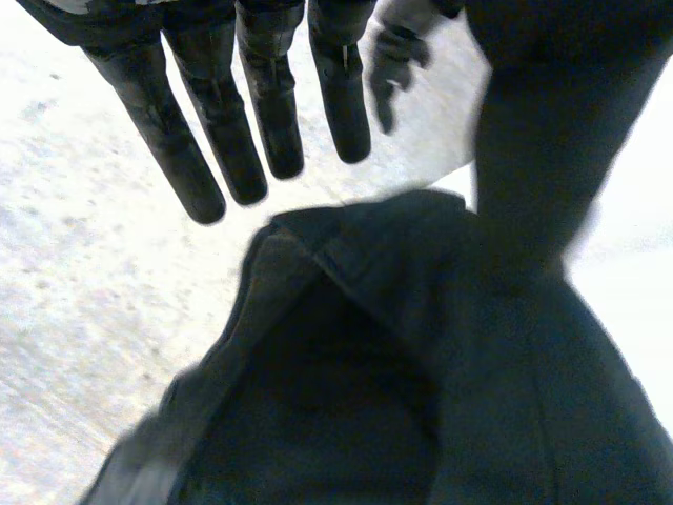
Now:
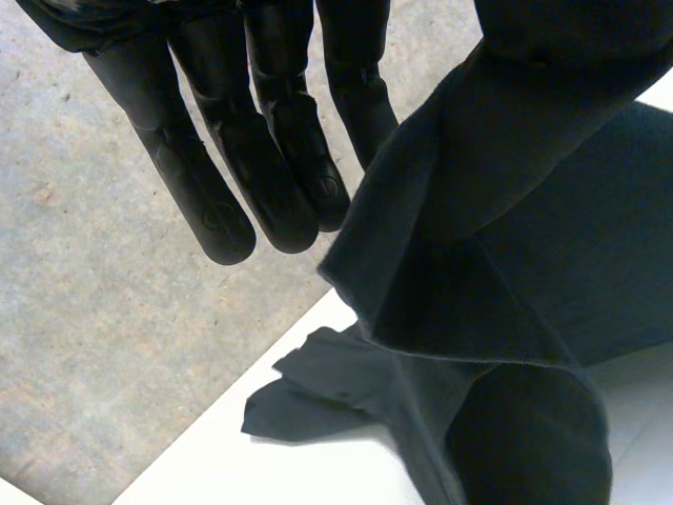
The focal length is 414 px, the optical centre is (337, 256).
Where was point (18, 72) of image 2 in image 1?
out of view
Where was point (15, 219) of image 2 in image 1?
out of view
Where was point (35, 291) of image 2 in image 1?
out of view
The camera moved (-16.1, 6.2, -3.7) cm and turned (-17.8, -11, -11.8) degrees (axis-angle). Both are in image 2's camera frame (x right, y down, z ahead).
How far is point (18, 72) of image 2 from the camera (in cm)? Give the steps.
In image 1: out of view, so can't triangulate
Depth by eye ≈ 55.4 cm
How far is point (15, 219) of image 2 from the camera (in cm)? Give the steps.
In image 1: out of view, so can't triangulate
Depth by eye ≈ 56.9 cm
